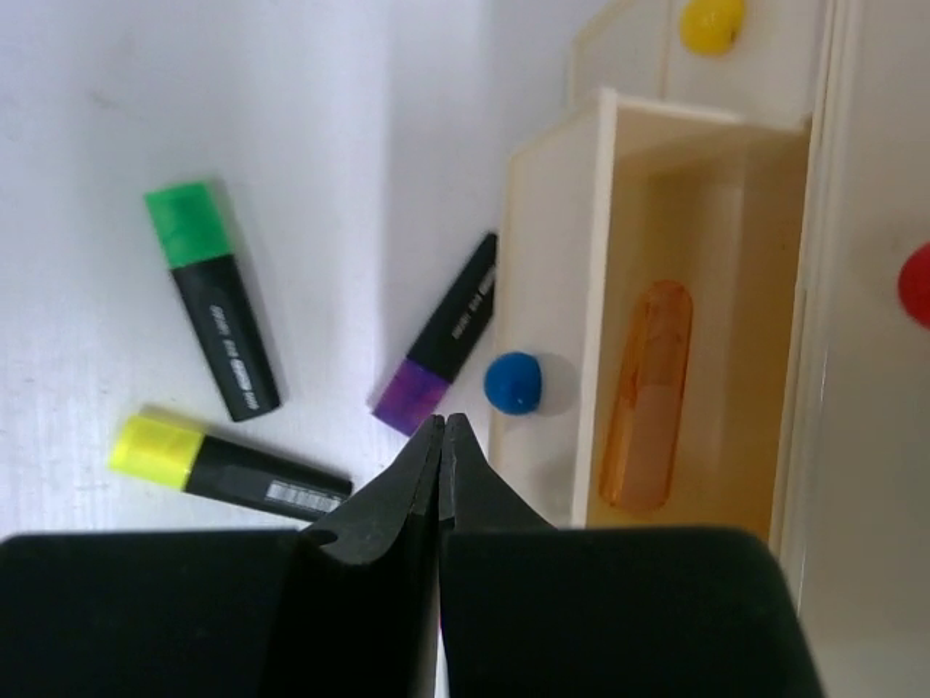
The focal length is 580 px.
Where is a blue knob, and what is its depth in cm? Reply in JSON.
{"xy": [515, 374], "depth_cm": 16.7}
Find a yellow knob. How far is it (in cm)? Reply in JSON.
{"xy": [712, 22], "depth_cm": 16.7}
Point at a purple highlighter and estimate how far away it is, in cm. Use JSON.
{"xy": [451, 335], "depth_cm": 27.3}
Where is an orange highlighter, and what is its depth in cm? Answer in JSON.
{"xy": [637, 464], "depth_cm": 20.8}
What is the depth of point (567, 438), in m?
0.146
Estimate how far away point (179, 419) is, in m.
0.262
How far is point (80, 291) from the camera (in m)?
0.246
